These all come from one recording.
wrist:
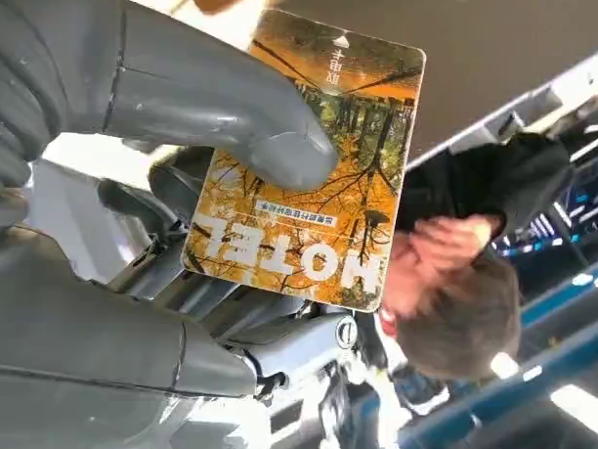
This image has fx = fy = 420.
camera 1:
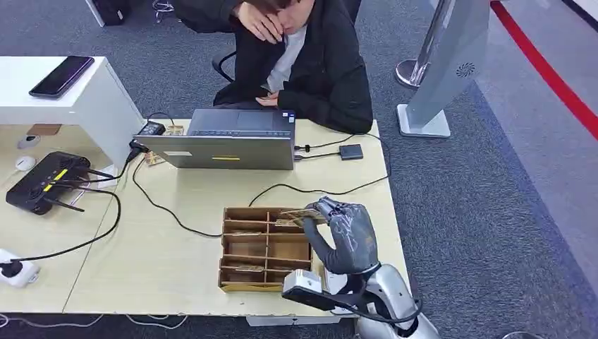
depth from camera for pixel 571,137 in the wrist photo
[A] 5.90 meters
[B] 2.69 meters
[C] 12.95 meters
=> B
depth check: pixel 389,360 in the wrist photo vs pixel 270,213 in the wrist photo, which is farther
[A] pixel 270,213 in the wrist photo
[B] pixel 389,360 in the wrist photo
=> B
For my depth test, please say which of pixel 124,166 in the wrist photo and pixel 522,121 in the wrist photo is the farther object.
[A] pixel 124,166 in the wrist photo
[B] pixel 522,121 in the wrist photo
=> B
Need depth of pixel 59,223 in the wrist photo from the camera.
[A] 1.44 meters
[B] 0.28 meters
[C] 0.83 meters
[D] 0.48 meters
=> A
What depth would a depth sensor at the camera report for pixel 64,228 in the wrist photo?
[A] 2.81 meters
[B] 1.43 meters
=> B
